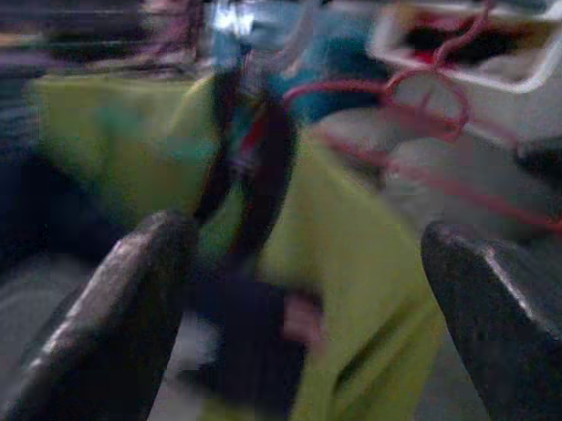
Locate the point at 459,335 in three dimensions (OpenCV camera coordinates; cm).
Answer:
(4.0, 2.8, 8.2)

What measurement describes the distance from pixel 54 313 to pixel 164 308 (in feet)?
0.070

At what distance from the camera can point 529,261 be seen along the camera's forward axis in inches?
2.74

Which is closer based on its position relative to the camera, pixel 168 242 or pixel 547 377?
pixel 547 377

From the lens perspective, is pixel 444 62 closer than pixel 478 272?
No

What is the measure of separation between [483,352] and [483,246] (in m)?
0.021

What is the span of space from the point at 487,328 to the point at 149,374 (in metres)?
0.067

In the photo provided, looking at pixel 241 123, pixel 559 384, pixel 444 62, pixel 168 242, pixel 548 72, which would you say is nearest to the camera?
pixel 559 384

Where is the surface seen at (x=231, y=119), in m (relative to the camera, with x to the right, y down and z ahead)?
(-0.034, -0.063, 0.256)

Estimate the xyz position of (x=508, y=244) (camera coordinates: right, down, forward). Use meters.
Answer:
(0.046, 0.007, 0.075)

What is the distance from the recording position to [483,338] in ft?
0.235

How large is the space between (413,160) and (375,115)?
6.50 inches

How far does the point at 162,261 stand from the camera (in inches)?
3.03

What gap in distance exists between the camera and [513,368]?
0.210 ft

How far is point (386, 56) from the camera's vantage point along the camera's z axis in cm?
84.2

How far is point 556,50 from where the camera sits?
0.592 metres

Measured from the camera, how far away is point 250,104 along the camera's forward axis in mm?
249

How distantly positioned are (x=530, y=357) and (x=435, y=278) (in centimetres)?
3.5

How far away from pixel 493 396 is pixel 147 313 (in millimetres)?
68

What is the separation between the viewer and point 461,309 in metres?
0.080

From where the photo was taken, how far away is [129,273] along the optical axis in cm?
6.6

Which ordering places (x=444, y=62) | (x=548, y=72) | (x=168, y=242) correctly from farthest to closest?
(x=444, y=62), (x=548, y=72), (x=168, y=242)

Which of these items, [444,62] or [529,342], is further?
[444,62]
